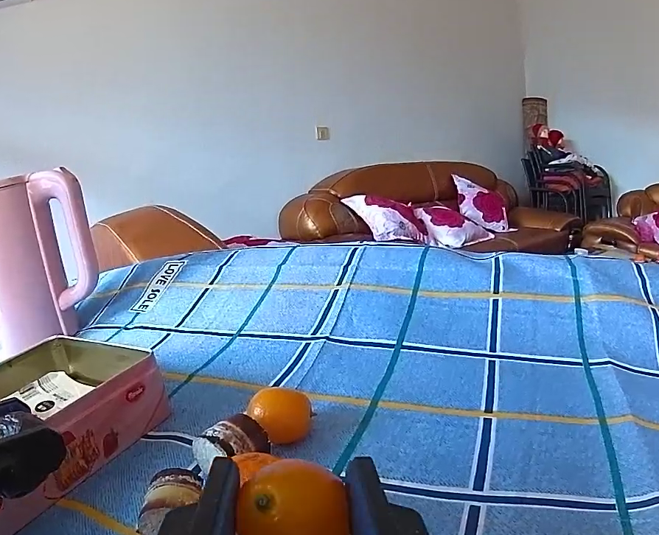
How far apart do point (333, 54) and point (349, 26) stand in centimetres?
30.0

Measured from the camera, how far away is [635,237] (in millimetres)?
2653

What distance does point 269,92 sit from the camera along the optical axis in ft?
8.733

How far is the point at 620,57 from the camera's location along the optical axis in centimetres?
316.4

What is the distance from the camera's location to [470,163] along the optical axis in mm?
3483

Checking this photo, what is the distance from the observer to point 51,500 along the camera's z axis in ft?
0.654

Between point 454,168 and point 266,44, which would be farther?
point 454,168

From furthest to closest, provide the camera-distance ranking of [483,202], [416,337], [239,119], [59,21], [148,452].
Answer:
[483,202] → [239,119] → [59,21] → [416,337] → [148,452]

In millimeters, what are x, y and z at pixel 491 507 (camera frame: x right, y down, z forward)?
(81, 111, 186)

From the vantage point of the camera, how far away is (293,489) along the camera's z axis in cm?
9.7

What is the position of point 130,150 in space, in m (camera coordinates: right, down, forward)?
(-1.049, -0.674, 2.244)

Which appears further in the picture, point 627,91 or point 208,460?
point 627,91

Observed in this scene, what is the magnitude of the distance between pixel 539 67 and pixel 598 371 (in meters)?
4.616

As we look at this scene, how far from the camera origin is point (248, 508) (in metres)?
0.095

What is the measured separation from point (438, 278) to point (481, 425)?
0.196 metres

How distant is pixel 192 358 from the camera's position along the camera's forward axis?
38.7cm

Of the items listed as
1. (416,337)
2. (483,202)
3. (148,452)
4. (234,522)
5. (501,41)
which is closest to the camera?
(234,522)

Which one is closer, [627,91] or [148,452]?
[148,452]

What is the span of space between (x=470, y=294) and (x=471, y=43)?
3.998 meters

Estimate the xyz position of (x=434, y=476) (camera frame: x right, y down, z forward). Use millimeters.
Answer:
(58, 107, 216)

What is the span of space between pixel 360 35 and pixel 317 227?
1566 millimetres

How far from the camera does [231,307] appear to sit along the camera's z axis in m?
0.463

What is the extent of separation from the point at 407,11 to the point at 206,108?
1.899 metres
